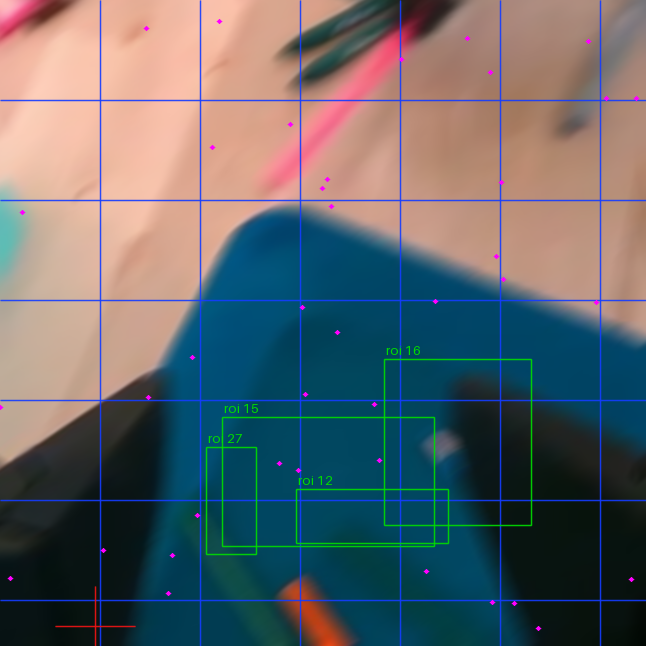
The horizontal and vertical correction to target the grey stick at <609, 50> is 139mm right and 59mm up.
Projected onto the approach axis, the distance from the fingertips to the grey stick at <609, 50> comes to 192mm.
